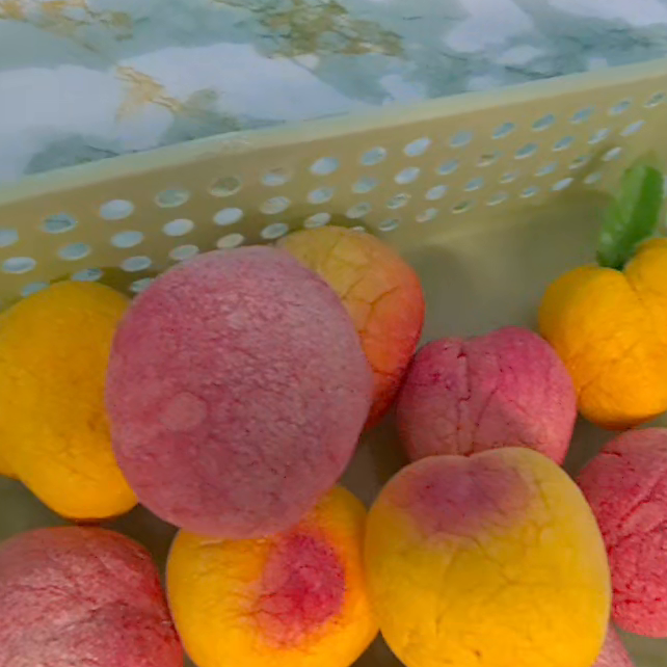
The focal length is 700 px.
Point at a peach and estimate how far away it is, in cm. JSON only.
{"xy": [237, 391], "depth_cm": 16.2}
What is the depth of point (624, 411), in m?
0.248
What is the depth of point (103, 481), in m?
0.201
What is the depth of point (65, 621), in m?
0.185
